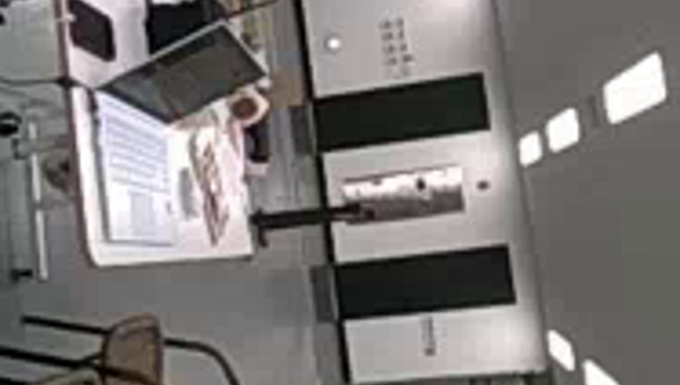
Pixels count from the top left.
Quick one: the point at (474, 205) nearer the lens than the point at (121, 118)? Format: JSON
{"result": false}

How far is the point at (234, 201) from the point at (474, 205)? In m, please. Format: JSON
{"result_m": 6.22}

From the camera, how far is the point at (340, 350)? In m, please. Format: JSON
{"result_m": 8.31}

